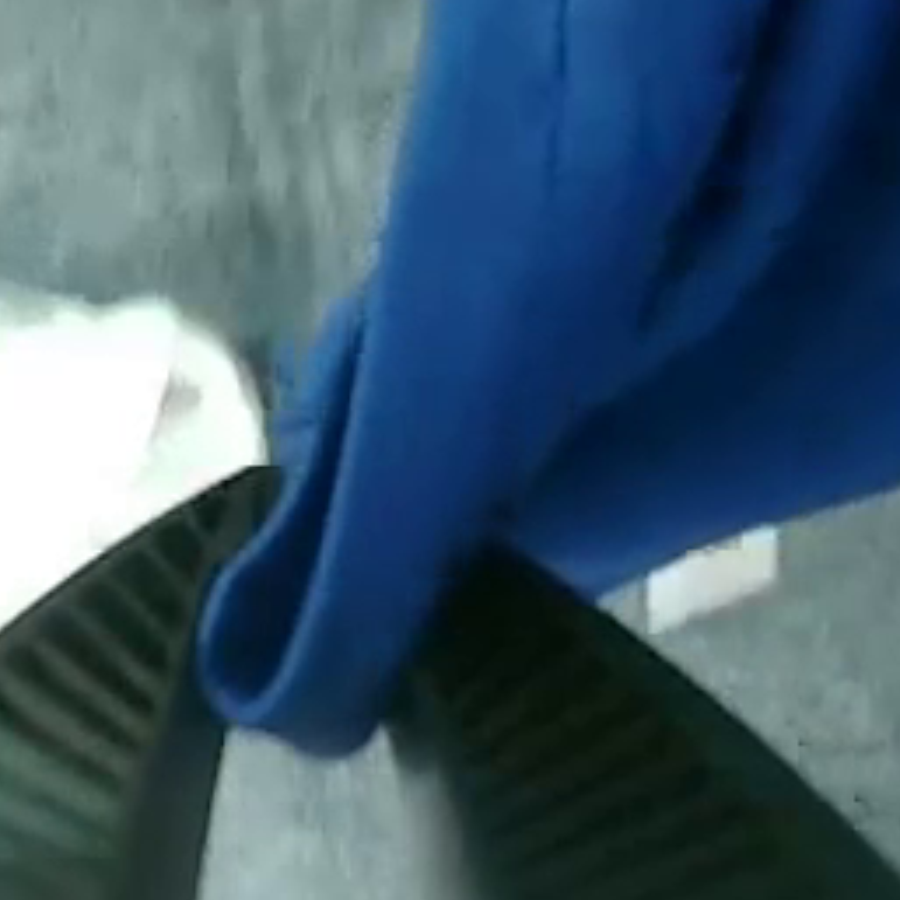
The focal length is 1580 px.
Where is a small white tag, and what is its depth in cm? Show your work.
Location: (712, 583)
Opposite edges: (650, 602), (774, 553)
Apparent size = √((774 − 650)² + (602 − 553)²) = 133 px
True size ≈ 1.9 cm
Depth = focal length × true size / apparent size = 1580 × 1.9 / 133 = 22.6 cm
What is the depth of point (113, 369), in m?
0.210
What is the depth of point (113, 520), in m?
0.217
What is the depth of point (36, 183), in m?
0.233
